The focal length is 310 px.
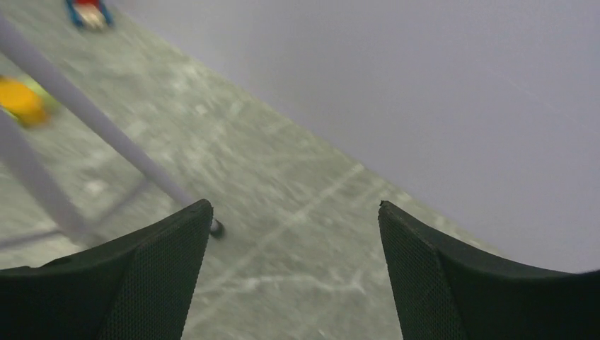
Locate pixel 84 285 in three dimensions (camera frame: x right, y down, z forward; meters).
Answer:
(-0.048, 0.025, 0.065)

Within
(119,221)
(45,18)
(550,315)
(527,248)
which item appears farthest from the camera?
(45,18)

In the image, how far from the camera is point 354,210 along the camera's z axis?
47.9cm

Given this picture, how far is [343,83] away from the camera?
46.3 cm

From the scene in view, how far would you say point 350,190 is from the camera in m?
0.499

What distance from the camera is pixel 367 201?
0.497 metres

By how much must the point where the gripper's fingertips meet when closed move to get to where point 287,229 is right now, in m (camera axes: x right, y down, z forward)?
(-0.019, 0.066, 0.280)

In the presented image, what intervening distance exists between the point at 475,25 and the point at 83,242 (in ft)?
1.657

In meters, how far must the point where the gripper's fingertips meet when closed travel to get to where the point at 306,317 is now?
0.272

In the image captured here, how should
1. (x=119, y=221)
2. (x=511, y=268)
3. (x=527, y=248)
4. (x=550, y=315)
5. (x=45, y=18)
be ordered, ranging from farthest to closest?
1. (x=45, y=18)
2. (x=527, y=248)
3. (x=119, y=221)
4. (x=511, y=268)
5. (x=550, y=315)

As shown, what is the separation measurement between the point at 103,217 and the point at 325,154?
1.087ft

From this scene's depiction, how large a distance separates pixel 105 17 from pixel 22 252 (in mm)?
427

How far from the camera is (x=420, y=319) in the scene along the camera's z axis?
0.096 metres

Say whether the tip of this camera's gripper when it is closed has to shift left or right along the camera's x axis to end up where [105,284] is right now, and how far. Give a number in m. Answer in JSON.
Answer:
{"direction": "left", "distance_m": 0.042}

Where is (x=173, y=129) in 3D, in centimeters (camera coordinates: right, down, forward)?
(-20.2, -5.9, 46.9)

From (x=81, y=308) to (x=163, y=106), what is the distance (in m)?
0.479

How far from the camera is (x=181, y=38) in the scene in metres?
0.566

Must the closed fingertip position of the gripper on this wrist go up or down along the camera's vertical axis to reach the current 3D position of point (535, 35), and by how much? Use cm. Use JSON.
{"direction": "up", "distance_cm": 15.8}

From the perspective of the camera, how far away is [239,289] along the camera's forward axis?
1.198 ft

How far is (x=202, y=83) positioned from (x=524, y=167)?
0.516 m

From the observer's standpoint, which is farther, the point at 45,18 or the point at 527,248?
the point at 45,18

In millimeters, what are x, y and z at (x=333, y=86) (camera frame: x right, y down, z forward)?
(43, -126, 473)

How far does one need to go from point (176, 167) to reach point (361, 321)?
32.2 cm

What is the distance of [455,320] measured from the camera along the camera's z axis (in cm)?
7.3

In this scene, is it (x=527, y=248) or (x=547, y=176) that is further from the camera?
(x=527, y=248)

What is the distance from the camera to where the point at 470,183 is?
458mm
